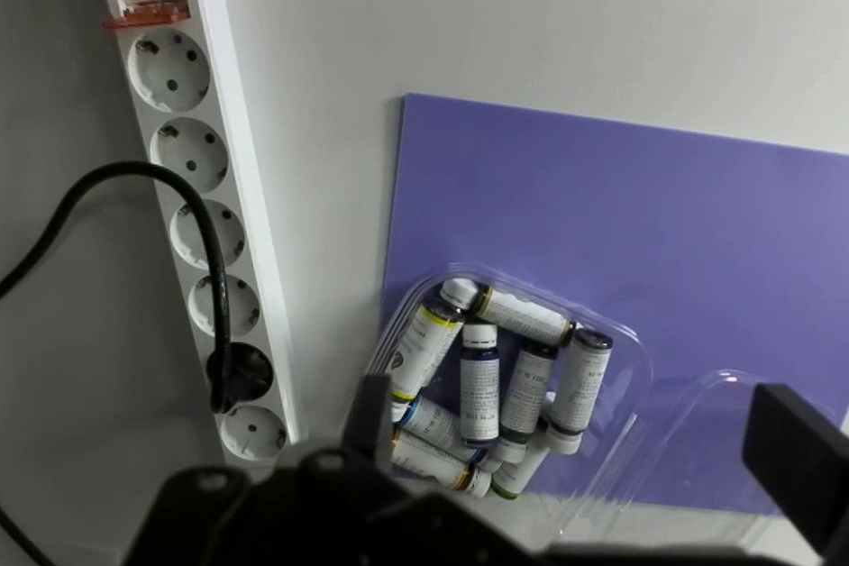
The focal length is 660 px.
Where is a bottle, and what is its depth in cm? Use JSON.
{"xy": [479, 334], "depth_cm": 40.3}
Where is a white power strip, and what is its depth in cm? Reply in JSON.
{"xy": [178, 55], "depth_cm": 33.5}
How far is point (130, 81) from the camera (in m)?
0.33
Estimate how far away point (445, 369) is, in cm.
43.6
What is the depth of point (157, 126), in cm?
34.1
